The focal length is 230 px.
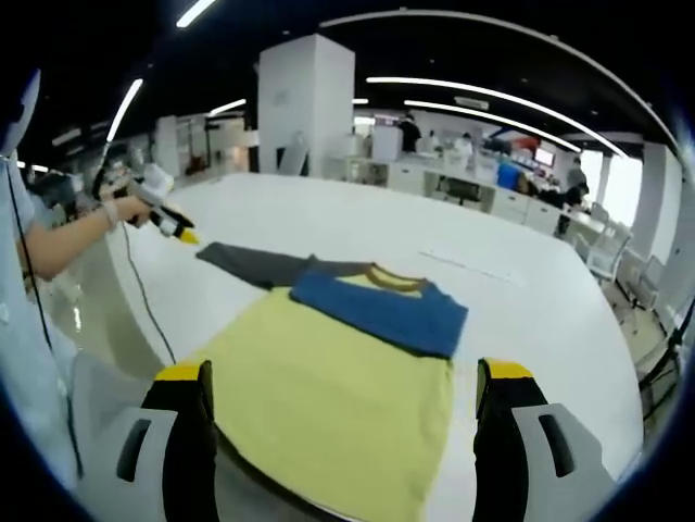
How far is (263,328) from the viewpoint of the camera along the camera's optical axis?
1.133ft

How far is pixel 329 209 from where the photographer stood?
857 millimetres

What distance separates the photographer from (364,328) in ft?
1.158

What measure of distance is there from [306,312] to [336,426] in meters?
0.203

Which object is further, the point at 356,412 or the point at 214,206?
the point at 214,206

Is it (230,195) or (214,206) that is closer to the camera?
(214,206)

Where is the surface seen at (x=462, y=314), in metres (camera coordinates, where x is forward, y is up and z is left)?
(0.377, -0.098, -0.219)

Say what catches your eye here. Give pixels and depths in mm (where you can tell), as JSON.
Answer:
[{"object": "pillar", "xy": [310, 103], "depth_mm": 2360}, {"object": "yellow shirt", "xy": [327, 397], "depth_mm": 252}, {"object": "white table", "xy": [521, 305], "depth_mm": 399}, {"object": "thin pale strip", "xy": [463, 262], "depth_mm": 553}, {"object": "grey sleeve", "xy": [261, 263], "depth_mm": 511}, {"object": "hanging cable", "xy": [146, 300]}]

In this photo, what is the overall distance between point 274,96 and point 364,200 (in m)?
2.723

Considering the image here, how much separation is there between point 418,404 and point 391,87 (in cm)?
675.1

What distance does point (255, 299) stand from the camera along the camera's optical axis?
1.341 feet

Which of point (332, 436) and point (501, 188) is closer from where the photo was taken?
point (332, 436)

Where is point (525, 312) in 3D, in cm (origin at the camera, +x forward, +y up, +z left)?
(37.8, -11.1, -39.6)

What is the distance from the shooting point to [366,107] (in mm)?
5549

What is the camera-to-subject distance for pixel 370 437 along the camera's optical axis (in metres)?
0.205

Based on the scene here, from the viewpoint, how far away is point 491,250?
2.041 feet

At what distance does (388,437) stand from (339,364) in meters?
0.124

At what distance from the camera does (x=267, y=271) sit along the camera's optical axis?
1.594ft
